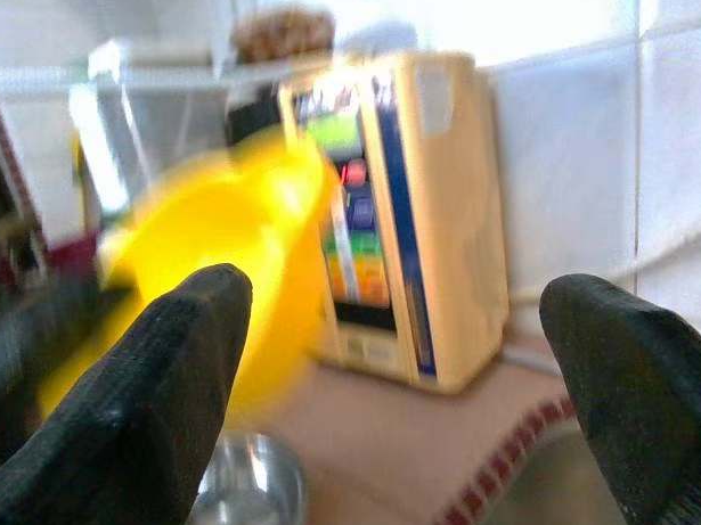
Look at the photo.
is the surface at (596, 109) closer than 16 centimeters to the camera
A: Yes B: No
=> B
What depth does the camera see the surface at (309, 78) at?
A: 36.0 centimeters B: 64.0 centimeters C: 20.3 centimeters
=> A
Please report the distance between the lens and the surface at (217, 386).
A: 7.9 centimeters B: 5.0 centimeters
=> A
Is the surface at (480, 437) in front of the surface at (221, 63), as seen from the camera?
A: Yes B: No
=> A
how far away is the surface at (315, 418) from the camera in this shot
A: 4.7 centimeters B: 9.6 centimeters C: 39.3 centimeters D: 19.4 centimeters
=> C
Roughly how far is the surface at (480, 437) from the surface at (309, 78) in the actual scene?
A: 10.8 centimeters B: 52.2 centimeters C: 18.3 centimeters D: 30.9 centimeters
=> D
